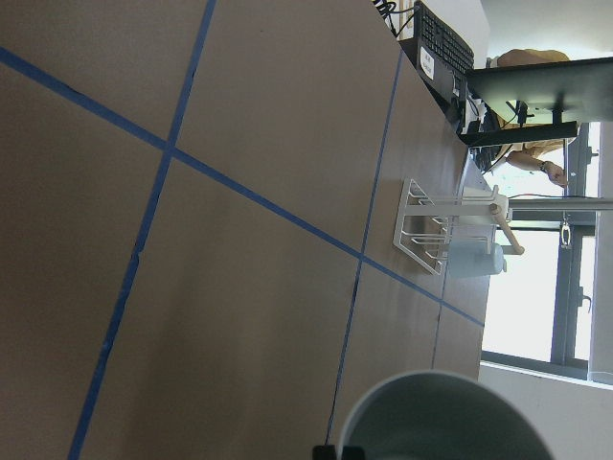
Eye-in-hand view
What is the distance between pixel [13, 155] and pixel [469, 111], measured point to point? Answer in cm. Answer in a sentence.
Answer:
As the crow flies, pixel [13, 155] to pixel [469, 111] is 134.4cm.
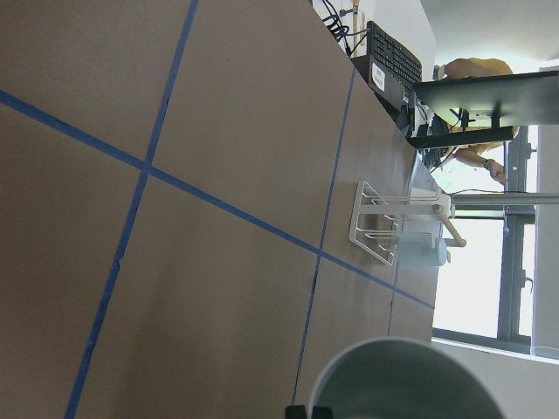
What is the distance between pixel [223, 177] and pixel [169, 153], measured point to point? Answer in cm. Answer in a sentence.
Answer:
As the crow flies, pixel [223, 177] to pixel [169, 153] is 9.0cm.
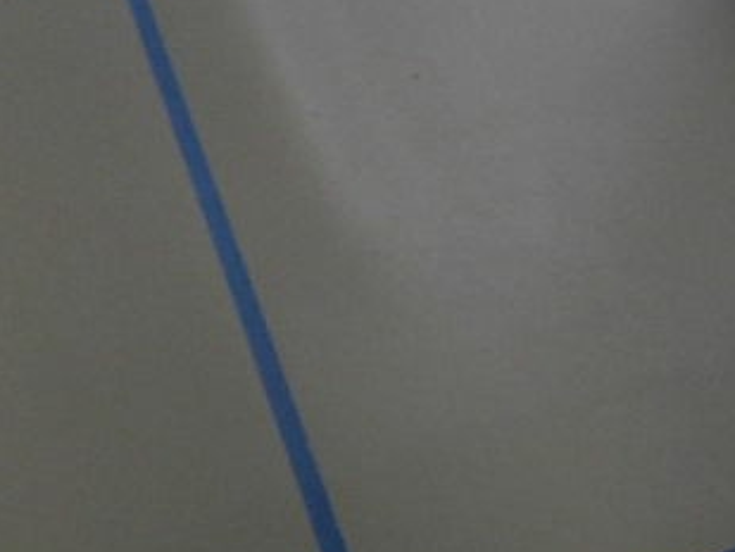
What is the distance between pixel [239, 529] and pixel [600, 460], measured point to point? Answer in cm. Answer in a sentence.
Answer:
As the crow flies, pixel [239, 529] to pixel [600, 460] is 14.9cm.
